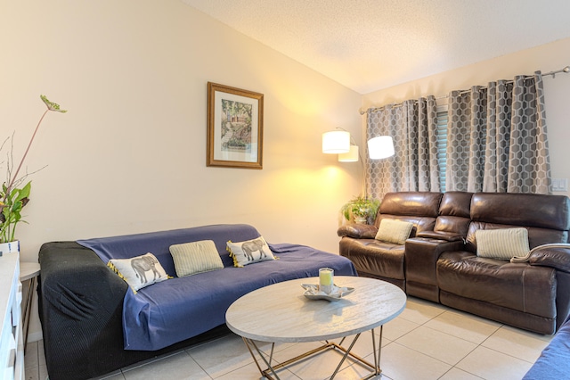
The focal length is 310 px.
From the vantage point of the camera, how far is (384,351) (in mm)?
2186

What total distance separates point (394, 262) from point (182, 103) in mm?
2672

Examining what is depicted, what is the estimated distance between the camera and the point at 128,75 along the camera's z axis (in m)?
2.81

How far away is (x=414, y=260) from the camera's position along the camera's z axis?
3.06m

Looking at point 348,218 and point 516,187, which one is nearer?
point 516,187

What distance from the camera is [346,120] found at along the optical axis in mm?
4645

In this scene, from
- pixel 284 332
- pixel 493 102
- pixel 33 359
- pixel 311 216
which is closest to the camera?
pixel 284 332

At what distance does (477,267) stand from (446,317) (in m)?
0.51

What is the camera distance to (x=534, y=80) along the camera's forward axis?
10.3ft

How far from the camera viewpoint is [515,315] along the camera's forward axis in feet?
8.04

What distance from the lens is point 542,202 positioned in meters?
2.91

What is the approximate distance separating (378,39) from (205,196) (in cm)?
249

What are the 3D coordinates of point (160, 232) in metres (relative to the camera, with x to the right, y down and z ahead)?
(-1.14, 0.39, 2.88)

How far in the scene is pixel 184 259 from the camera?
267 cm

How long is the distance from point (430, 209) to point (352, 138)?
1.57 metres

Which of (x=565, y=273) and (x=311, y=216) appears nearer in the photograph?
(x=565, y=273)

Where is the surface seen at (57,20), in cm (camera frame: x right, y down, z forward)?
(-180, -134, 248)

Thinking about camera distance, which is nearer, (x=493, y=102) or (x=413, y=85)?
(x=493, y=102)

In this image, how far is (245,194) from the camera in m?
3.58

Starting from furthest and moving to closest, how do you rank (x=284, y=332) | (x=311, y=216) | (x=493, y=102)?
(x=311, y=216), (x=493, y=102), (x=284, y=332)

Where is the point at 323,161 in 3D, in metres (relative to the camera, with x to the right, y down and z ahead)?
(0.54, -0.39, 4.35)

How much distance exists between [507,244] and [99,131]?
3743 mm

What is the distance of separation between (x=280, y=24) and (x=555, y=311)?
3432 millimetres
